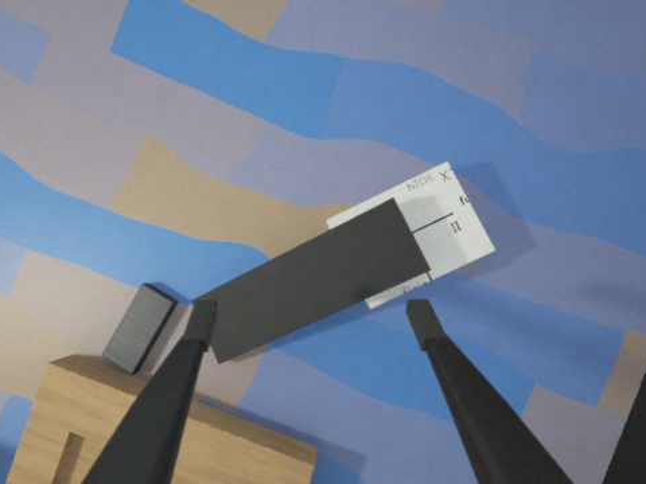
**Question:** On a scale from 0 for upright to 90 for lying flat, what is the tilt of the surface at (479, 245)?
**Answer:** About 90 deg

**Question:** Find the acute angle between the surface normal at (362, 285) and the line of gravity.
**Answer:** About 12 deg

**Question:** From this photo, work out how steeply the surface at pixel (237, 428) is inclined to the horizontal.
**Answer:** About 89 deg

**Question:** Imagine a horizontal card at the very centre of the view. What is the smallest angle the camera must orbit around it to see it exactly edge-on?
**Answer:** About 85 deg

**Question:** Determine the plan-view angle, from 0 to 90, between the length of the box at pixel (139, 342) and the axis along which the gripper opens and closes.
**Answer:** About 60 deg

